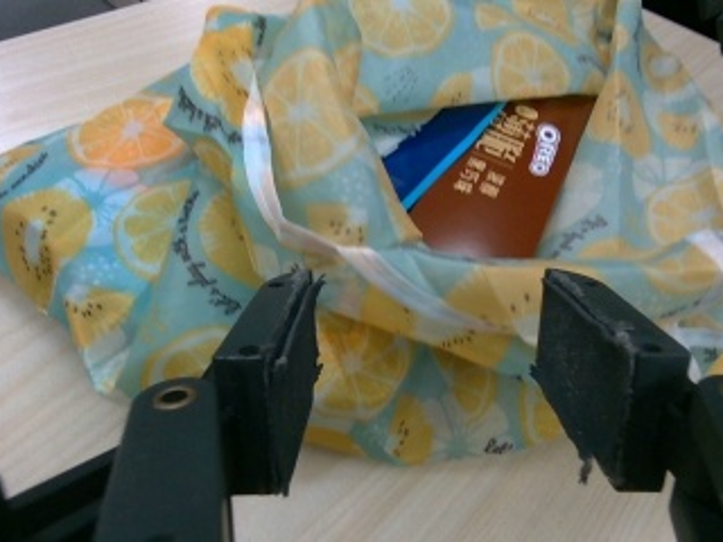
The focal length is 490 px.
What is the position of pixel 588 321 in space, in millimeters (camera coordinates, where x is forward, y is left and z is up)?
(80, -38, -9)

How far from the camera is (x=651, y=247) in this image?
20.6 centimetres

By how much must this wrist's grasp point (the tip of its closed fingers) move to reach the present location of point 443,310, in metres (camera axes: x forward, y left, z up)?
(0.023, -0.007, -0.003)

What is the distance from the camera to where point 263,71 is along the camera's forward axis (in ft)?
0.592

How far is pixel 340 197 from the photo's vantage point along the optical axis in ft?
0.518

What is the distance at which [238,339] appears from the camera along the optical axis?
77 millimetres

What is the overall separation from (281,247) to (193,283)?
0.042 meters

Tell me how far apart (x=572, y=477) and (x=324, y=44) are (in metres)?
0.195

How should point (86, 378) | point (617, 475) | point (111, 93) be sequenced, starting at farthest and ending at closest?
point (111, 93), point (86, 378), point (617, 475)

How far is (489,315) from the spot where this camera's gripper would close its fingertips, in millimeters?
30

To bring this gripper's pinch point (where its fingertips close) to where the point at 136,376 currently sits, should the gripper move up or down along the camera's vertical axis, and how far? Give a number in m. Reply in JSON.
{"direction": "down", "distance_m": 0.026}

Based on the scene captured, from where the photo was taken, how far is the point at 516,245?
0.655 ft

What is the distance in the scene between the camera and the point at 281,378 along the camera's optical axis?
0.247ft

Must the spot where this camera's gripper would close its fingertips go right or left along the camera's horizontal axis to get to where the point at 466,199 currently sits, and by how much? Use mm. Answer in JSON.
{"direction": "right", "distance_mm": 30}

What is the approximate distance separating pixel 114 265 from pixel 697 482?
185mm

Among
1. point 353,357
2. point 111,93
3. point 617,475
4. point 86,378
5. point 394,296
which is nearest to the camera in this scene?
point 617,475

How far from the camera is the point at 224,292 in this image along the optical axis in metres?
0.169

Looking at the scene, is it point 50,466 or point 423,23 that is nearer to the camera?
point 50,466

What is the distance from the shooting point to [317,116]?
16.7 cm

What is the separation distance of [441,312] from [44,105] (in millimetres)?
305

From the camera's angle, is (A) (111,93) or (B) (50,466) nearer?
(B) (50,466)

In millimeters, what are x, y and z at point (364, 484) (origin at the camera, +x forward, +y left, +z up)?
(188, -2, -82)

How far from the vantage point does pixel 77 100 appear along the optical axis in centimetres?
32.0

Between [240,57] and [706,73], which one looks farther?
[706,73]

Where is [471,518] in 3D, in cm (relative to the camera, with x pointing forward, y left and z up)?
(18.3, -4.2, -9.4)

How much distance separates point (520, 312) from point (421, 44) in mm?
155

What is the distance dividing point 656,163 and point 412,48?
5.17 inches
